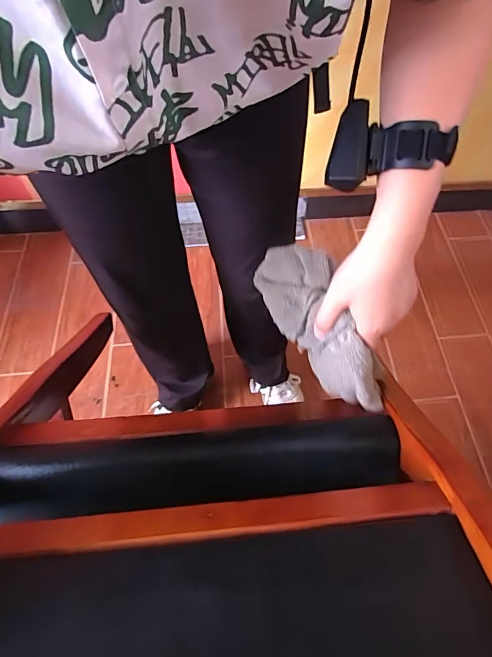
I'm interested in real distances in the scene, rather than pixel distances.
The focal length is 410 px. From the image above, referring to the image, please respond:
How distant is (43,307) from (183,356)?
609 millimetres

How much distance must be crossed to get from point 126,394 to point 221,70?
90.4 cm

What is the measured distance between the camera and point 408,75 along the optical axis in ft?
1.024

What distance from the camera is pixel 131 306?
2.039 feet

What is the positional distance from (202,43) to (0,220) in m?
1.414

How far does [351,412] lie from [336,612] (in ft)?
0.625

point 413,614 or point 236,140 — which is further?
point 236,140

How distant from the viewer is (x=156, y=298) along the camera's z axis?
2.129ft

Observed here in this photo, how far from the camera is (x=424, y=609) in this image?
1.123 ft

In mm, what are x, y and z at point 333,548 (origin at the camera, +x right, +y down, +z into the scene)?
(87, 215, 402)

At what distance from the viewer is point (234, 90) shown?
0.954ft

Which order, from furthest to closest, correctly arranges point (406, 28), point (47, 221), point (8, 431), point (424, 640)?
1. point (47, 221)
2. point (8, 431)
3. point (424, 640)
4. point (406, 28)

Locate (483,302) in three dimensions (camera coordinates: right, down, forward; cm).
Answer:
(69.2, -7.7, 113.6)

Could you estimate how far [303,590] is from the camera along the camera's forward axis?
405 mm

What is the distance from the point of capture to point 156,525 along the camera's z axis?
0.311 meters

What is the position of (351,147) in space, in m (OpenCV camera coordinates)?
(0.087, -0.149, 0.330)

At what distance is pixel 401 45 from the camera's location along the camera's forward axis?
1.030 feet

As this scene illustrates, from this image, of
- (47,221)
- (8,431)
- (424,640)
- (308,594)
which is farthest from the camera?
(47,221)

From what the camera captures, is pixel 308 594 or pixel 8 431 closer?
pixel 308 594

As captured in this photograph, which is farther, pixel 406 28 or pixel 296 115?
pixel 296 115

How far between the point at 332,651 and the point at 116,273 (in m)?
0.490

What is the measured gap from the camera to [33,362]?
3.654 feet

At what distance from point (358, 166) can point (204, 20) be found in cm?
16.2
